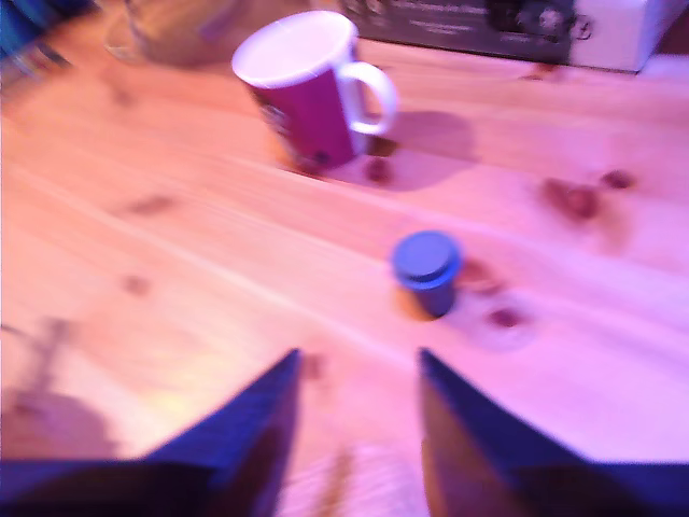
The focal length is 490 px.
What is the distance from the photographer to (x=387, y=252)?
30.9 centimetres

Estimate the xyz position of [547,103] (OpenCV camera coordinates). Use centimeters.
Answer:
(14.2, -11.2, 35.6)

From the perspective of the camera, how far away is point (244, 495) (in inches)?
3.35

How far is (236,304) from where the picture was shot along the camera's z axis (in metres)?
0.317

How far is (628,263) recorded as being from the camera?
26.0cm

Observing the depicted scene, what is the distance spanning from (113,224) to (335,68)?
233mm

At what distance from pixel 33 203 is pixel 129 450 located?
31.7cm

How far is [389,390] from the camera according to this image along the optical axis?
0.822 ft

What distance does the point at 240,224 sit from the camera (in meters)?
0.367

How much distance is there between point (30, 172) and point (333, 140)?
36.3 cm

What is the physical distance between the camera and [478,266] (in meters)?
0.284

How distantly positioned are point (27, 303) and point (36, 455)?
0.139 meters

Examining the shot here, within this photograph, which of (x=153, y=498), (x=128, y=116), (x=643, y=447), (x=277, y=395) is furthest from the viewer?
(x=128, y=116)

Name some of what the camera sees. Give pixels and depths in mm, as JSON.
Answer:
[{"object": "capsule", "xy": [427, 271], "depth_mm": 239}]

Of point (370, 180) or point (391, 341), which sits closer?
point (391, 341)

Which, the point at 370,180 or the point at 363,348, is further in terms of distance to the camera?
the point at 370,180

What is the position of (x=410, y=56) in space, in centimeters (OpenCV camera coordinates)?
(5.4, -18.4, 44.7)

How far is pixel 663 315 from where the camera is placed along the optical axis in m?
0.238
